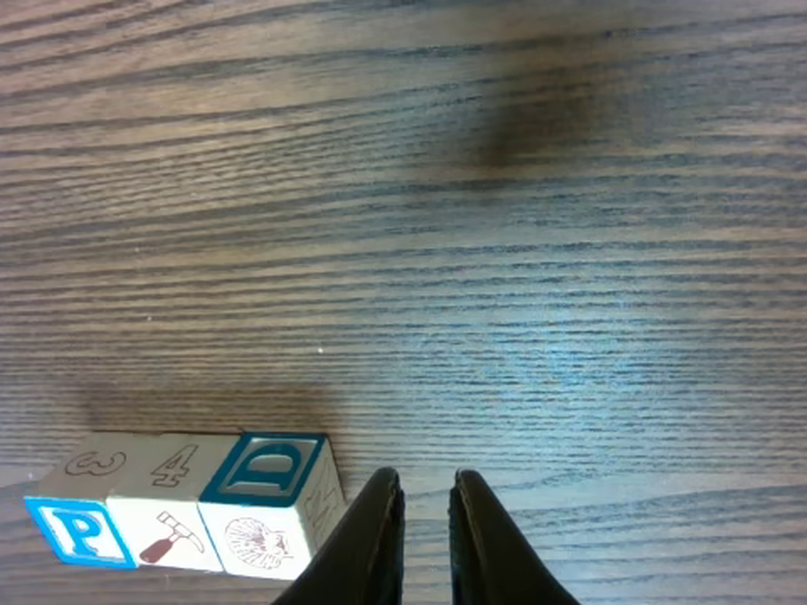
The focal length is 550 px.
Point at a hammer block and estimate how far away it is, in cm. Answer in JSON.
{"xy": [157, 489], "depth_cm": 15.8}
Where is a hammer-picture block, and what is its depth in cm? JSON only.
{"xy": [210, 503], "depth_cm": 15.0}
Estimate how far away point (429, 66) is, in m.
0.116
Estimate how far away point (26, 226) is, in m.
0.154
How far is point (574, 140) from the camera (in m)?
0.118
